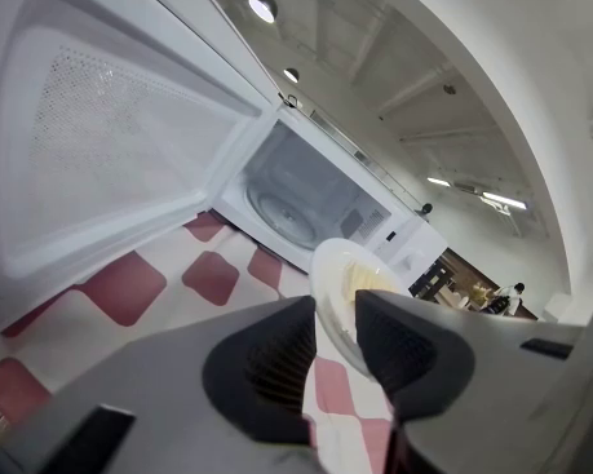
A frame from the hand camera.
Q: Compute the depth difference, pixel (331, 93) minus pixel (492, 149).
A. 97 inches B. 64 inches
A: B
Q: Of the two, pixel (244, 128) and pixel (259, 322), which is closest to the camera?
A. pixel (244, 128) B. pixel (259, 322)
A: B
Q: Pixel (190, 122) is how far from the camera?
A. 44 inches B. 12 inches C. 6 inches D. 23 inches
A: C
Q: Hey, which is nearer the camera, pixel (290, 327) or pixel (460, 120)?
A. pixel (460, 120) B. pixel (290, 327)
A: B
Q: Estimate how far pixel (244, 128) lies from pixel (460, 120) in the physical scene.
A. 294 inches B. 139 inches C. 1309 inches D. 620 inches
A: B
